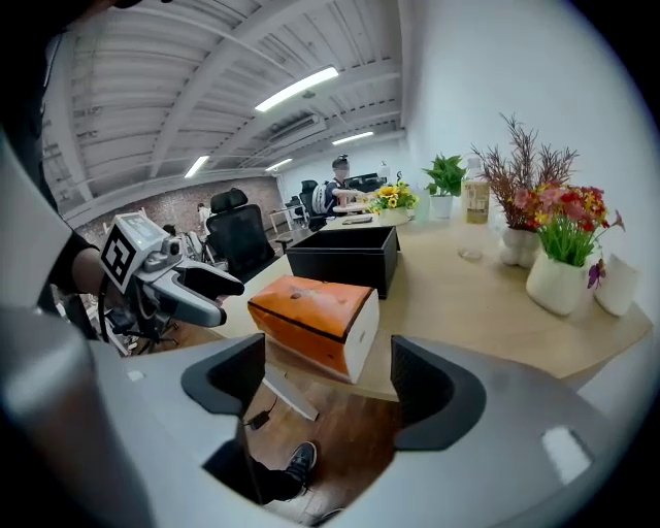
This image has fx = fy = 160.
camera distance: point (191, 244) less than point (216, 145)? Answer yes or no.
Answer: Yes
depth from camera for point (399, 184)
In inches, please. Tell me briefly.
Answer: 23.2 inches from the camera.
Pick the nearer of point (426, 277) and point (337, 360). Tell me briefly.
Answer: Point (337, 360) is nearer the lens.
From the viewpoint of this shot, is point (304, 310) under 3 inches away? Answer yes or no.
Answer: No
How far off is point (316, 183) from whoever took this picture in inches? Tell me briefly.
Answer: Roughly 96.0 inches.
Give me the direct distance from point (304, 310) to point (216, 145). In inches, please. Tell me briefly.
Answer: Looks like 196.8 inches.
